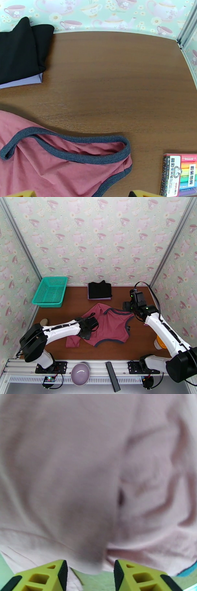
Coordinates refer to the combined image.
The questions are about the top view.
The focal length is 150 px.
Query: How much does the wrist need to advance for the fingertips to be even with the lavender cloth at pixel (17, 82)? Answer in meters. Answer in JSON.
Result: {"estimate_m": 0.283}
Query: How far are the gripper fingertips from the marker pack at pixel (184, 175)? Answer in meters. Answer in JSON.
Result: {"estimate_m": 0.270}
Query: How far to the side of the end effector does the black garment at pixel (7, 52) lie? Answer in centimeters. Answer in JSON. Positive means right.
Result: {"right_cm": -20.0}
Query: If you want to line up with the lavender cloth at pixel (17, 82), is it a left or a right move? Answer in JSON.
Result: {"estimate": "left"}
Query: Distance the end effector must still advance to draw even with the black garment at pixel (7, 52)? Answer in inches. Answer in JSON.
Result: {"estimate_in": 12.0}
